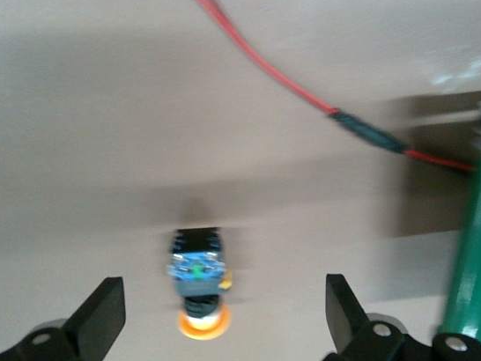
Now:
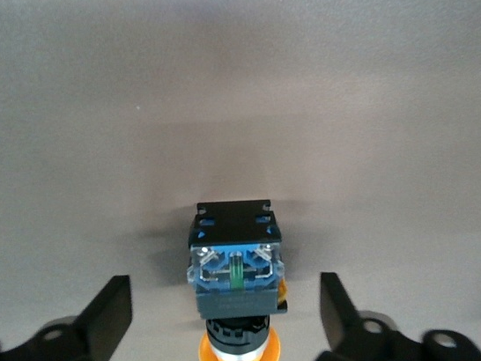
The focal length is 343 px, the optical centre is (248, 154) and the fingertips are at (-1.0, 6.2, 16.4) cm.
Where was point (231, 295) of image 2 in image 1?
[195, 281]
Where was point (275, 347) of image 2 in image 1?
[227, 315]
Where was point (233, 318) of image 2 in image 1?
[196, 296]
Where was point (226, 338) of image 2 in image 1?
[193, 308]
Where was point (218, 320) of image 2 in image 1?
[189, 297]
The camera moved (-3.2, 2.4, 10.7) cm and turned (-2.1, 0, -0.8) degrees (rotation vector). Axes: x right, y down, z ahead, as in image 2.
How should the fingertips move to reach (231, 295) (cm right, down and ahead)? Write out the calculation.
In image 1: (195, 281)
Lens distortion: small
Without the rotation = (195, 281) rotated by (2.1, 0, 0.8) degrees = (194, 266)
Disparity in x = 194 − 231 = -37 px
Pixels from centre = 194 − 248 = -54 px
Depth = (focal length × move right − pixels from centre × move ahead) ÷ disparity = (343 × (-3.2) − (-54) × 10.7) ÷ (-37) = (-1097.6 − (-577.8)) ÷ (-37) = -519.8 ÷ (-37) = 14.0 cm
Right of the camera = (x − centre x) × depth ÷ focal length = (231 − 248) × 14.0 ÷ 343 = -0.7 cm
Down from the camera = (y − centre y) × depth ÷ focal length = (295 − 154) × 14.0 ÷ 343 = 5.8 cm
Offset = (right, down, depth) − fingertips = (-0.7, 5.8, 14.0) − (-1.0, 6.2, 16.4) = (0.3, -0.4, -2.4) cm
Is that point where the fingertips would close? yes
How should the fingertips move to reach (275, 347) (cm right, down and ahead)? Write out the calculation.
In image 1: (227, 315)
Lens distortion: small
Without the rotation = (227, 315) rotated by (2.1, 0, 0.8) degrees = (225, 300)
Disparity in x = 225 − 275 = -50 px
Pixels from centre = 225 − 248 = -23 px
Depth = (focal length × move right − pixels from centre × move ahead) ÷ disparity = (343 × (-3.2) − (-23) × 10.7) ÷ (-50) = (-1097.6 − (-246.1)) ÷ (-50) = -851.5 ÷ (-50) = 17.0 cm
Right of the camera = (x − centre x) × depth ÷ focal length = (275 − 248) × 17.0 ÷ 343 = 1.3 cm
Down from the camera = (y − centre y) × depth ÷ focal length = (347 − 154) × 17.0 ÷ 343 = 9.6 cm
Offset = (right, down, depth) − fingertips = (1.3, 9.6, 17.0) − (-1.0, 6.2, 16.4) = (2.3, 3.4, 0.6) cm
Is that point where the fingertips would close? no
